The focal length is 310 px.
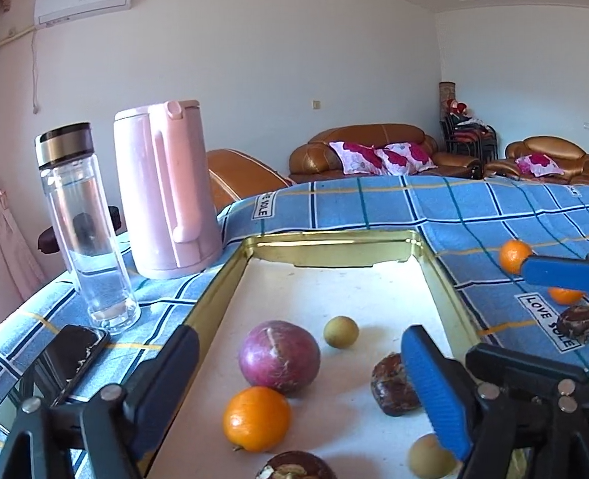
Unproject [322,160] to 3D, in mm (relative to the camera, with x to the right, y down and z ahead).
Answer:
(244, -687, 2592)

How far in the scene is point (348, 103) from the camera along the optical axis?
3.053 m

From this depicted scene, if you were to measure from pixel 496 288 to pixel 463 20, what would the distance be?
493.1 cm

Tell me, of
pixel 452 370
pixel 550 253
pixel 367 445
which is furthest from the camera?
pixel 550 253

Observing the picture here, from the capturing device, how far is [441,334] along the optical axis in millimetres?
219

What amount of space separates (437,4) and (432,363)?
5001mm

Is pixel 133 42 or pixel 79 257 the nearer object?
pixel 79 257

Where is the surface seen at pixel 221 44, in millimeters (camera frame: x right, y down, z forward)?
(-625, -1659, 2170)

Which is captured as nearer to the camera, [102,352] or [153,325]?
[102,352]

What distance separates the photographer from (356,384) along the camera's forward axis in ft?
0.623

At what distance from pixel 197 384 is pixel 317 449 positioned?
0.330 ft

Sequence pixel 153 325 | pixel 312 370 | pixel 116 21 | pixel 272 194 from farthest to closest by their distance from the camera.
pixel 116 21
pixel 272 194
pixel 153 325
pixel 312 370

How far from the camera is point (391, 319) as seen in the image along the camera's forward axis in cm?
25.4

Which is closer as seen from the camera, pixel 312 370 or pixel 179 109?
pixel 312 370

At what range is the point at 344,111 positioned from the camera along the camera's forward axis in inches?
120.05

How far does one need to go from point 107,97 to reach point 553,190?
2.551 meters

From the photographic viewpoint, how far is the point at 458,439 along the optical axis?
0.061 m

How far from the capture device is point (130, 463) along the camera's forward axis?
0.049 meters

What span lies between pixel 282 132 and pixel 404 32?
2447 mm

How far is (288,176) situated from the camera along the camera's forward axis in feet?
9.265

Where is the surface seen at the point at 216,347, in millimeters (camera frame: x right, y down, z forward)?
(-65, 89, 237)

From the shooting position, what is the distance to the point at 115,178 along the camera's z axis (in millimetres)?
2030

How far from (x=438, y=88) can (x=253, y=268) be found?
4790 mm
